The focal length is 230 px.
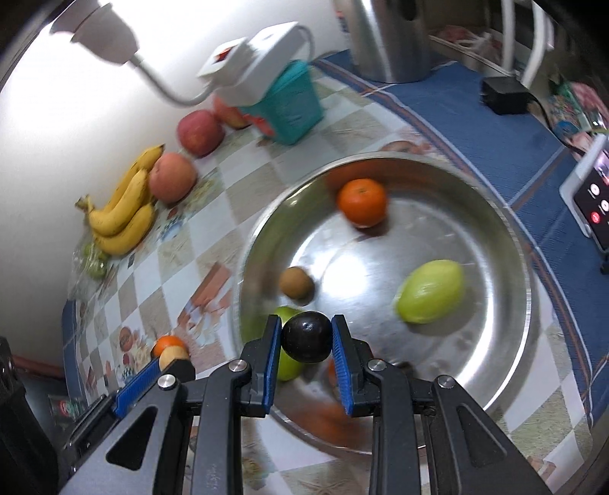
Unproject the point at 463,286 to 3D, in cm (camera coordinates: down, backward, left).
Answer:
(1.6, -12.6, -10.4)

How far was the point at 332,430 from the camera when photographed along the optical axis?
0.14 m

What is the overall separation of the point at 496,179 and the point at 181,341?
1.196ft

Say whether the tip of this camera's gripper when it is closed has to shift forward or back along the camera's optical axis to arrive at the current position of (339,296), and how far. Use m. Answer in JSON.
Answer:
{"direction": "forward", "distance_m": 0.057}

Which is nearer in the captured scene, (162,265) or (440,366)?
(440,366)

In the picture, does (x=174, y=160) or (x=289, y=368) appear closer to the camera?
(x=289, y=368)

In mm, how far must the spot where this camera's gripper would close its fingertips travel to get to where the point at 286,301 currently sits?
72

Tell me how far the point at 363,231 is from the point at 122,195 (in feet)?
1.24

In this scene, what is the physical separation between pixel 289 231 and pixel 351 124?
0.15 m

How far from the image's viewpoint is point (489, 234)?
5.42 inches

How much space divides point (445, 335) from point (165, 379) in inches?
6.99

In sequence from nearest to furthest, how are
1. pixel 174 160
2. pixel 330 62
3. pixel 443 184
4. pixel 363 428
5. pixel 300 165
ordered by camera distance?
pixel 363 428, pixel 443 184, pixel 300 165, pixel 174 160, pixel 330 62

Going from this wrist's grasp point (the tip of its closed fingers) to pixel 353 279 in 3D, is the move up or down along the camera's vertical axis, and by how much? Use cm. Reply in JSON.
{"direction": "up", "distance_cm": 2.2}

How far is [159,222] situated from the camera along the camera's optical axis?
31.3cm

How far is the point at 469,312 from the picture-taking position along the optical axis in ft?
0.47

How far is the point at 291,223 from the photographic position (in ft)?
0.67

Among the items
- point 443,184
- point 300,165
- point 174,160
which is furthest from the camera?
point 174,160

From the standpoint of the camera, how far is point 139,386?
0.362 feet

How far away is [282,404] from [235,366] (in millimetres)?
99

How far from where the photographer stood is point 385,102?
0.23 meters

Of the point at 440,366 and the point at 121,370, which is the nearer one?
the point at 440,366

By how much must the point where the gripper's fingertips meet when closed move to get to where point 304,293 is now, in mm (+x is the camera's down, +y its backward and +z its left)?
(-12, -56, 0)

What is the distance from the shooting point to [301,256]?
0.21m

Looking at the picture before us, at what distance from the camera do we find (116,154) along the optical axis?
0.30m

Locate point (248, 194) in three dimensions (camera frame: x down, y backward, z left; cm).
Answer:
(-7.6, -25.2, 6.2)

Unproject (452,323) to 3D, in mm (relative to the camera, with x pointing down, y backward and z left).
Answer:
(47, -147, -114)

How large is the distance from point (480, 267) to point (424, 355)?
0.08 meters
